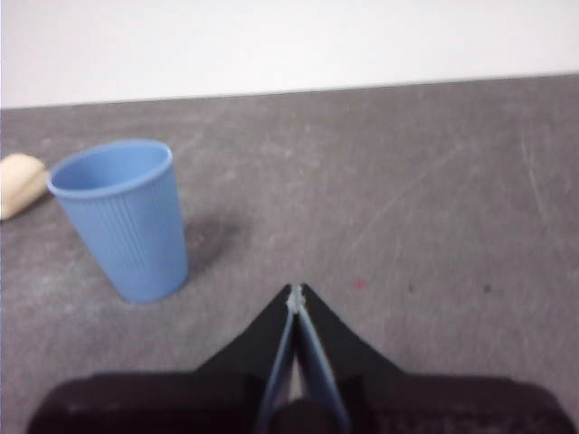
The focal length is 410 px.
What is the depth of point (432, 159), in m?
0.460
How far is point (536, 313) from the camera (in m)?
0.269
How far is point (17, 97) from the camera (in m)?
0.819
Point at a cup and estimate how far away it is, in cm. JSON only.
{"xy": [122, 217], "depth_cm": 25.5}
